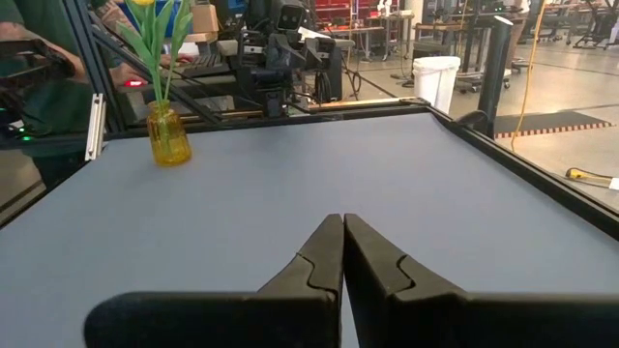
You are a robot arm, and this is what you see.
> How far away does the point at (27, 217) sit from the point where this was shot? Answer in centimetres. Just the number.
41.9
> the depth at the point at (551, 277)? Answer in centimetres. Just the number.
29.6
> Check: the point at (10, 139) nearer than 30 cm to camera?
No
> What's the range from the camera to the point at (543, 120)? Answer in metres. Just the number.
2.967
